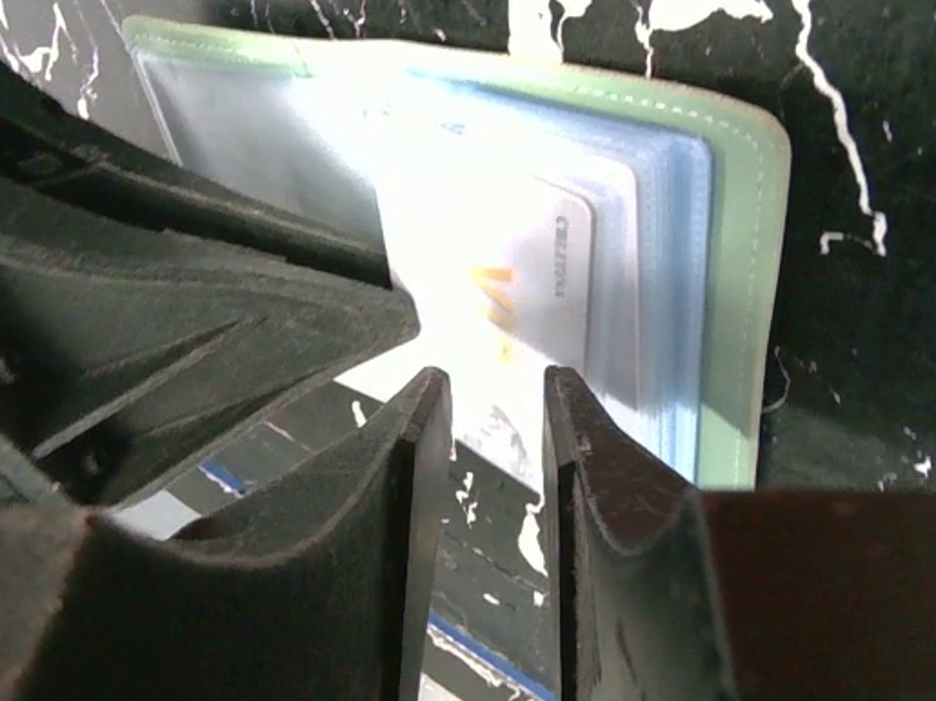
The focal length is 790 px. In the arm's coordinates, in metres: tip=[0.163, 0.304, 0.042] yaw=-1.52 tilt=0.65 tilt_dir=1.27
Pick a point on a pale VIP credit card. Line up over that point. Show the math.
Pale VIP credit card: at (489, 231)
Where the gripper would land: (535, 339)
Offset right in the picture ≈ -0.012 m
Offset up in the picture ≈ 0.022 m
Picture right, in the arm's axes = (cos(yaw), sin(yaw)) = (cos(-1.52), sin(-1.52)) = (0.051, -0.999)
Picture up, in the arm's axes = (-sin(yaw), cos(yaw)) = (0.999, 0.051)
Move = offset right * picture right + offset up * picture up = -0.012 * (0.051, -0.999) + 0.022 * (0.999, 0.051) = (0.021, 0.013) m
Goal = tip + move = (0.163, 0.304) + (0.021, 0.013) = (0.184, 0.317) m
Distance to move = sqrt(0.021^2 + 0.013^2) = 0.025 m
Lined up to begin with (within 0.02 m)? 0.025 >= 0.02, so no
